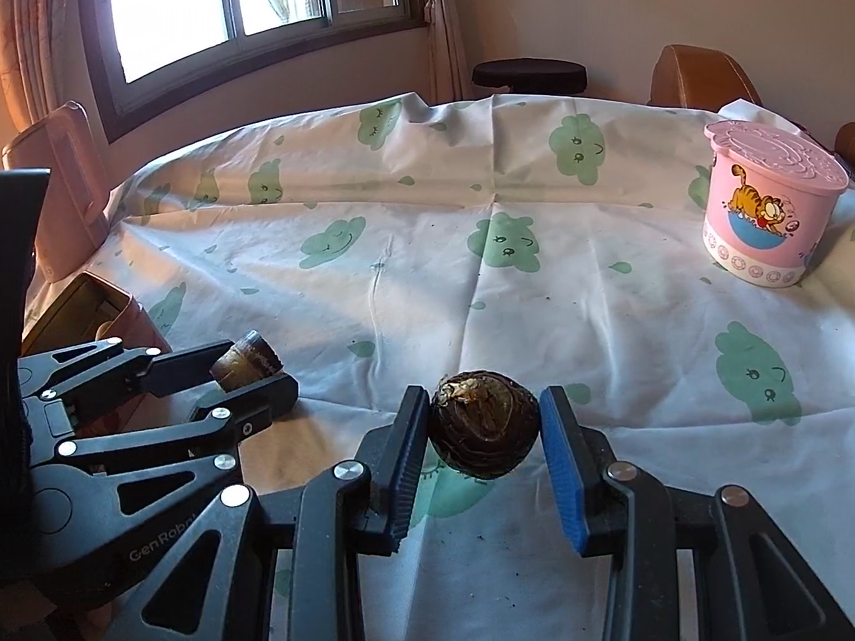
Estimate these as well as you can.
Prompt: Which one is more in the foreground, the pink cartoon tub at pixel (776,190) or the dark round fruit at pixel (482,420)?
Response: dark round fruit

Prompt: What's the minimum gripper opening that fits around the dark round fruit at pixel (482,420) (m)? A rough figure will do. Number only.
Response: 0.03

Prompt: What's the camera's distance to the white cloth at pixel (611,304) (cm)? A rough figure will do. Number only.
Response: 20

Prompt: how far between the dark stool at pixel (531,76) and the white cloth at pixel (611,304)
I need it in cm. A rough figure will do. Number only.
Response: 179

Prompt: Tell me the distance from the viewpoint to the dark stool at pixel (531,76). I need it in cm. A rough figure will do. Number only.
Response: 163

